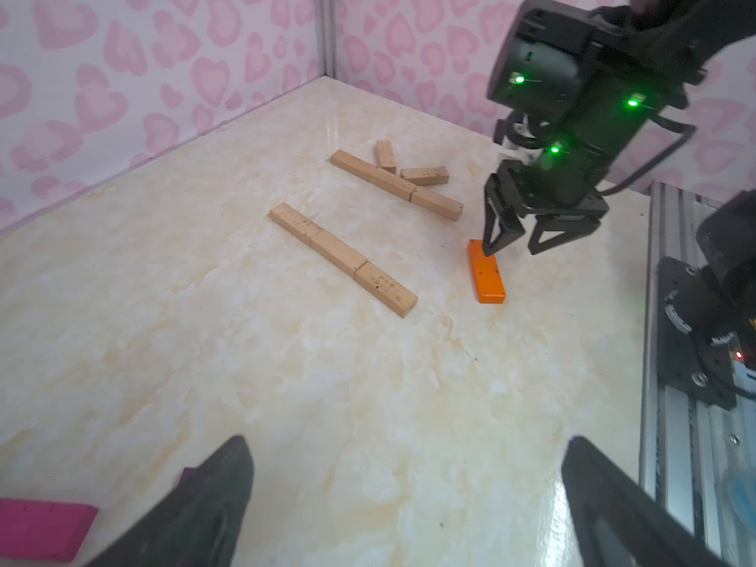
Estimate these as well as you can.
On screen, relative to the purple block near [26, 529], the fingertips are higher.
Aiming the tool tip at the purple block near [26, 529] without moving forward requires 10.0 in left and 6.6 in down.
